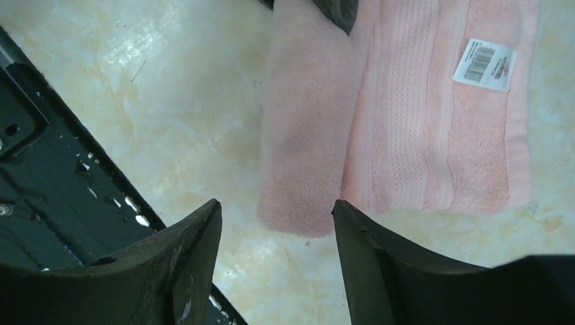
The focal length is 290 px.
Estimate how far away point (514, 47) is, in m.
0.219
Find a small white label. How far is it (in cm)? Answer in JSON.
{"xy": [485, 66], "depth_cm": 21.9}
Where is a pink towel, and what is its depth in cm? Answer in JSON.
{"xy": [388, 137], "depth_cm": 22.2}
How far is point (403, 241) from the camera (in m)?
0.092
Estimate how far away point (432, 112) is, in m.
0.225
